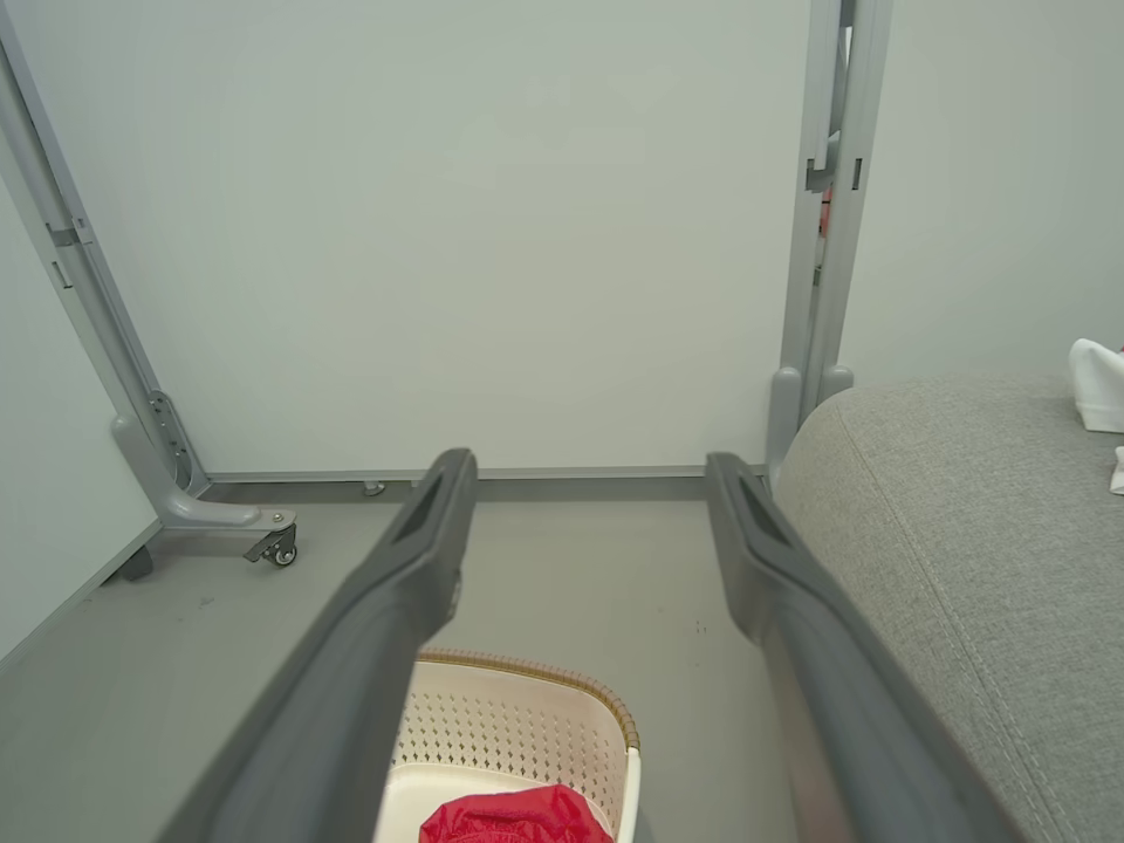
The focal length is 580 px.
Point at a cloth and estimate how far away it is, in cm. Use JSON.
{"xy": [541, 815], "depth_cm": 44.9}
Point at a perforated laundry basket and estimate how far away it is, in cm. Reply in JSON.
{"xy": [515, 724], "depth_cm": 50.9}
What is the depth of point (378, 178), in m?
0.713
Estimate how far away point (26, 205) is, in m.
0.653
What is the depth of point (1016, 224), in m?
0.663
